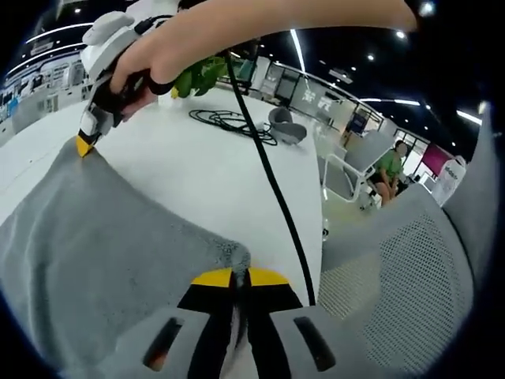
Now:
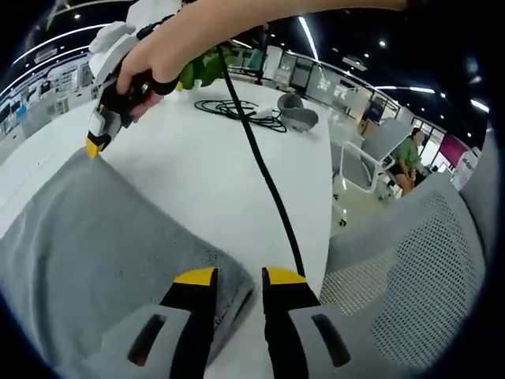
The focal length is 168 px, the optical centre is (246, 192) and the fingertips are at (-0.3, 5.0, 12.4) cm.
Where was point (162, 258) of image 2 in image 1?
[173, 260]
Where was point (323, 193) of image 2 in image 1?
[312, 203]
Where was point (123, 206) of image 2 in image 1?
[125, 207]
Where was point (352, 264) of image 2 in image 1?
[339, 267]
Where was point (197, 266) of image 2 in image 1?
[214, 266]
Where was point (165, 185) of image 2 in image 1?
[161, 187]
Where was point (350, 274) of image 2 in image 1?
[338, 277]
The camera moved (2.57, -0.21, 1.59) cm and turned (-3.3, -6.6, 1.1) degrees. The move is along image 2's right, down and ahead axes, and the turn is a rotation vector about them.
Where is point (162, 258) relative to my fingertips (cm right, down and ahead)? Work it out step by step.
Same point in image 1: (173, 260)
Lens distortion: too large to triangulate
Depth by eye ≈ 13.3 cm
Right of the camera ≈ -7.8 cm
Down from the camera ≈ 6.2 cm
From the fingertips = (right, down, depth) - fingertips = (-7.8, 6.2, 13.3) - (-0.3, 5.0, 12.4) = (-7.5, 1.2, 0.9) cm
Between the fingers? no
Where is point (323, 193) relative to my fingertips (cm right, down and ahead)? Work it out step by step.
Same point in image 1: (312, 203)
Lens distortion: too large to triangulate
Depth by eye ≈ 26.5 cm
Right of the camera ≈ 13.1 cm
Down from the camera ≈ 0.2 cm
From the fingertips = (right, down, depth) - fingertips = (13.1, 0.2, 26.5) - (-0.3, 5.0, 12.4) = (13.4, -4.8, 14.1) cm
Between the fingers? no
